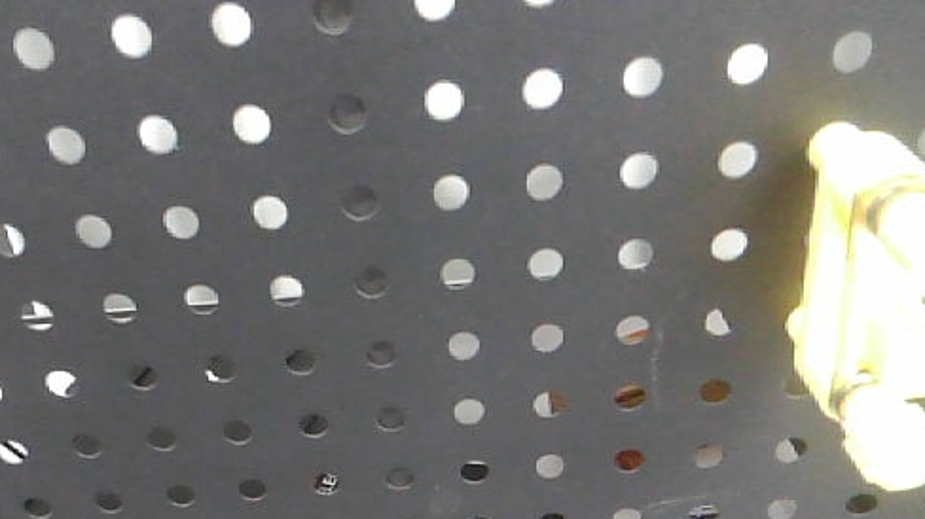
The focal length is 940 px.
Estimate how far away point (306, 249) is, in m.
0.166
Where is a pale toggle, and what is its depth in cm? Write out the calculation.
Pixel: (886, 311)
Endpoints: (862, 477), (902, 142)
Size in the image = sqrt((902 - 862)^2 + (477 - 142)^2) = 337 px
True size ≈ 5.3 cm
Distance from the camera = focal length * true size / size in the image = 940 * 5.3 / 337 = 14.8 cm
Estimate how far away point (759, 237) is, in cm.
16.2
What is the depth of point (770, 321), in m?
0.171
